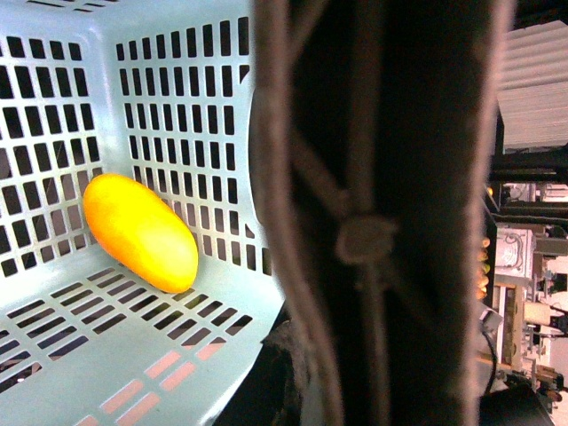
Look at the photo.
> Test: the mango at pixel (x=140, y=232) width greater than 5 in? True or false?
False
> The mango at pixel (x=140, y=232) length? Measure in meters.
Around 0.121 m
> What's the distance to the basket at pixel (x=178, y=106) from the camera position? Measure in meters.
Around 0.280 m
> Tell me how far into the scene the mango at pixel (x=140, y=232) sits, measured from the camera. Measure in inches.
Around 10.8 in
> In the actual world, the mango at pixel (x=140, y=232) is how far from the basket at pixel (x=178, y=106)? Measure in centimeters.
Around 10.4 cm
